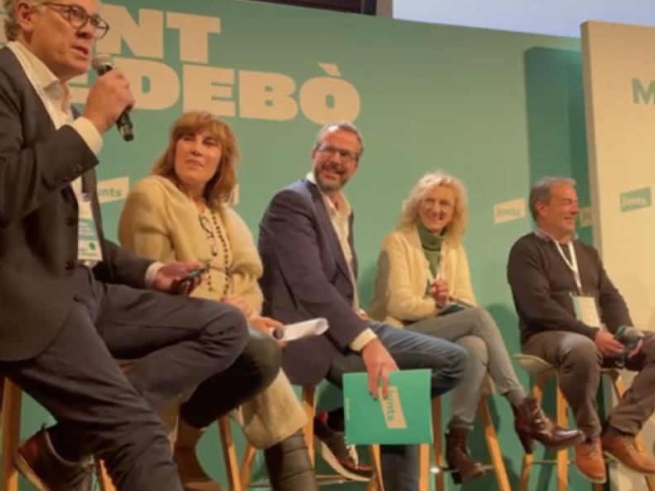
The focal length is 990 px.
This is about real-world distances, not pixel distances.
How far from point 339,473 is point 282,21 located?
68.6 inches

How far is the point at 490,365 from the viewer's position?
3.18 m

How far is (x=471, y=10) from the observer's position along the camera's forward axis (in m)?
4.22

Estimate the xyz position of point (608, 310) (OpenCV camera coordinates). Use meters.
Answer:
(1.04, 0.24, 3.67)

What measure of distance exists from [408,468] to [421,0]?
7.09 feet

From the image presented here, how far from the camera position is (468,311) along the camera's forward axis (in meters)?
3.22

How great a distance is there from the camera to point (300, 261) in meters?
2.98

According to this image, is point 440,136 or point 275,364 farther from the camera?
point 440,136

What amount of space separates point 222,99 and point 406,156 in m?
0.77

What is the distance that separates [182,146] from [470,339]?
1115 millimetres

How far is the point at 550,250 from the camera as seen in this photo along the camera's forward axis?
362 centimetres

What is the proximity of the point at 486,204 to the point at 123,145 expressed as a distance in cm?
146

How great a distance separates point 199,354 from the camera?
81.6 inches

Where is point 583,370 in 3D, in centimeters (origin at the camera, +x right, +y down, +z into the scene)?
(82, 40, 319)

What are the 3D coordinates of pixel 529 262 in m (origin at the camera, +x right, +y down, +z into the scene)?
(0.72, 0.06, 3.55)

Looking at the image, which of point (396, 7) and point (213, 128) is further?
point (396, 7)

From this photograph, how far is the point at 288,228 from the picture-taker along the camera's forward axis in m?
3.02

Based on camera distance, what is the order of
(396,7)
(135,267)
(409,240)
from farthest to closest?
(396,7) > (409,240) > (135,267)

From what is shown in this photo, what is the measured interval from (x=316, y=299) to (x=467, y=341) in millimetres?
550

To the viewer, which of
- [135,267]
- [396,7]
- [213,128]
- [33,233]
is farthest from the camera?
[396,7]

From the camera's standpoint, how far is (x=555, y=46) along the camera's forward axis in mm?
4244

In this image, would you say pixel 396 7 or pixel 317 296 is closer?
pixel 317 296

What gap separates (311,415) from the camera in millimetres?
2919
